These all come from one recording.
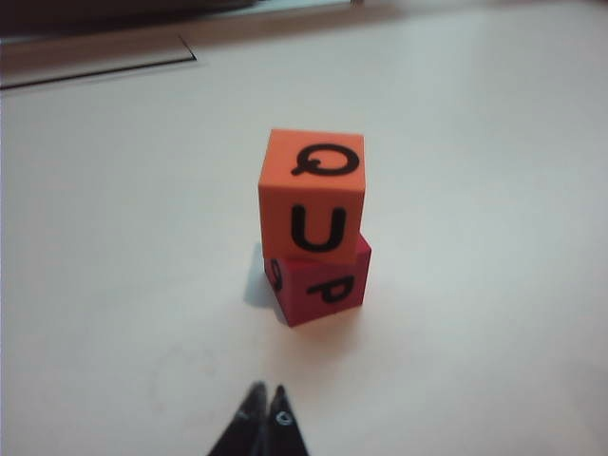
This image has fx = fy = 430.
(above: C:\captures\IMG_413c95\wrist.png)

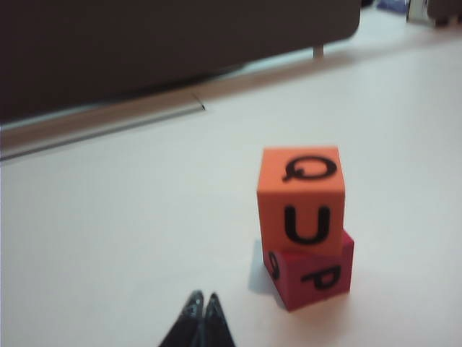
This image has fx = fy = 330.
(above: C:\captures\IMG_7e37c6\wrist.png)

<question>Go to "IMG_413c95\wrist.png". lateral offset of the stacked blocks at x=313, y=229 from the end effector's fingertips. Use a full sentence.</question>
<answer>I need to move sideways to line up with the stacked blocks at x=313, y=229, and the move is 0.4 inches right.</answer>
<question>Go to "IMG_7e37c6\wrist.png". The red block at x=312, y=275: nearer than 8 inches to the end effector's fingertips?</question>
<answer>yes</answer>
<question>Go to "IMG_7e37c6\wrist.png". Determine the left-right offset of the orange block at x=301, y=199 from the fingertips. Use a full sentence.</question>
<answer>The lateral offset of the orange block at x=301, y=199 from the gripper fingertips is 1.9 inches right.</answer>
